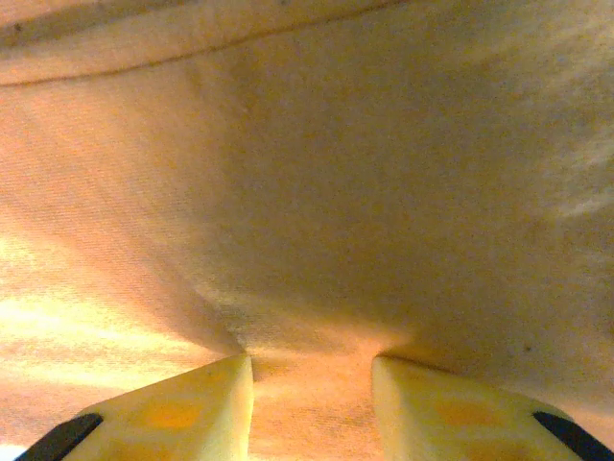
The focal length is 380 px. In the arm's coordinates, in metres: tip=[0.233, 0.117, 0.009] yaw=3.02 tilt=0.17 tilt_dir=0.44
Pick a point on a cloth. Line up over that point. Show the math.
Cloth: at (314, 186)
Going straight down, the gripper lands at: (314, 369)
Error right in the picture: about 0.001 m
Error up in the picture: about 0.050 m
Picture right, in the arm's axes = (cos(yaw), sin(yaw)) = (cos(3.02), sin(3.02)) = (-0.993, 0.121)
Picture up, in the arm's axes = (-sin(yaw), cos(yaw)) = (-0.121, -0.993)
Move = error right * picture right + error up * picture up = 0.001 * (-0.993, 0.121) + 0.050 * (-0.121, -0.993) = (-0.007, -0.050) m
Target = tip + move = (0.233, 0.117) + (-0.007, -0.050) = (0.226, 0.067) m
Distance to move = sqrt((-0.007)^2 + (-0.050)^2) = 0.050 m
Already lined up (within 0.02 m)? 0.050 >= 0.02, so no
